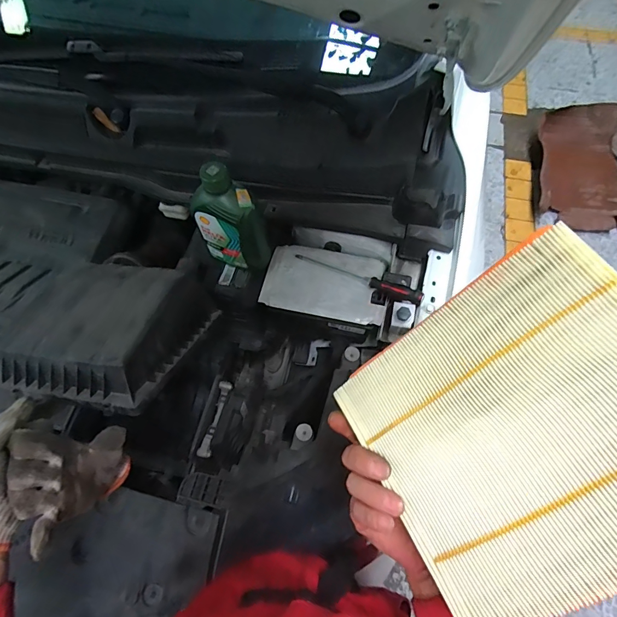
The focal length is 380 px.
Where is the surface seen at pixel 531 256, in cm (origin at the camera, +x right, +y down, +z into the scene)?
(16.9, -3.9, 29.2)

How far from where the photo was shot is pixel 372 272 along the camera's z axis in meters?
0.711

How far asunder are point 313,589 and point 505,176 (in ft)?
7.861

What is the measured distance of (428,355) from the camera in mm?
316

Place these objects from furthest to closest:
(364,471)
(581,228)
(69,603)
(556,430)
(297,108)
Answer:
(581,228)
(297,108)
(69,603)
(364,471)
(556,430)

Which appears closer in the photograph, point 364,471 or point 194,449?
point 364,471

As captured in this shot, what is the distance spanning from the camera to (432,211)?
0.676 metres

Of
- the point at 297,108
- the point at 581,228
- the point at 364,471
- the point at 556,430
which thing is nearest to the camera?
the point at 556,430

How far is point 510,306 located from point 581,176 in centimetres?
247.0

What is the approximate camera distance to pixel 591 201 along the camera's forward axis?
217.3 centimetres

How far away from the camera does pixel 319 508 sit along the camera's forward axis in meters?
0.581

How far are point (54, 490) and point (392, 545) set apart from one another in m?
0.360

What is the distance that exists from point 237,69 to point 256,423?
734 mm

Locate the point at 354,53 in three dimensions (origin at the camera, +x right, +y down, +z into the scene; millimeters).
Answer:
(196, -1091, 1646)

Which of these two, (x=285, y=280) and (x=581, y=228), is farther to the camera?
(x=581, y=228)

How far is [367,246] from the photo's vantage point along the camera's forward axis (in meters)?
0.726

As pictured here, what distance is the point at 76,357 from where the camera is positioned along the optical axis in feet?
1.598

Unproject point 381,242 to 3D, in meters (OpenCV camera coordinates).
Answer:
(0.138, -0.124, 0.724)

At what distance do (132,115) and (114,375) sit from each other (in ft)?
1.590

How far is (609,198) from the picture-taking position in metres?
2.177

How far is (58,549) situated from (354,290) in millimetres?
608

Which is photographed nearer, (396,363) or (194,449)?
(396,363)

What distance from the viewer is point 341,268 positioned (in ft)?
2.363
